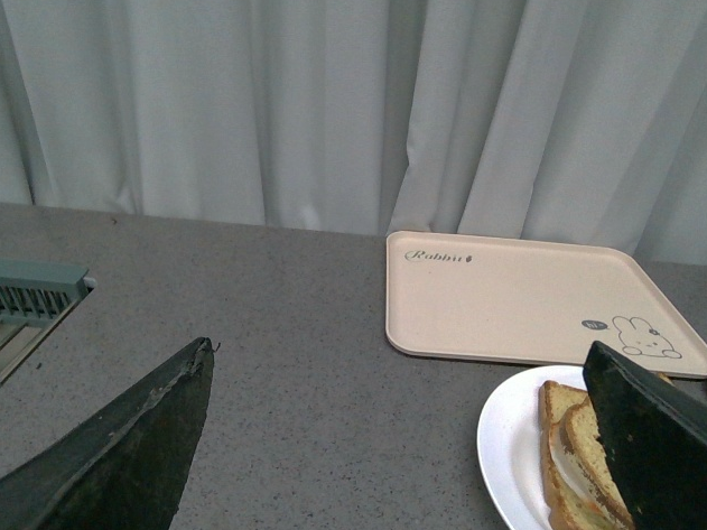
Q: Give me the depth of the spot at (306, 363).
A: 46.8 centimeters
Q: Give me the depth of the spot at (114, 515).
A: 6.5 centimeters
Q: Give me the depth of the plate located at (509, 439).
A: 38.1 centimeters
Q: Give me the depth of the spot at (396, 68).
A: 58.3 centimeters
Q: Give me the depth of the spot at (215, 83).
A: 60.0 centimeters
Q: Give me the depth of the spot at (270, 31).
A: 56.8 centimeters
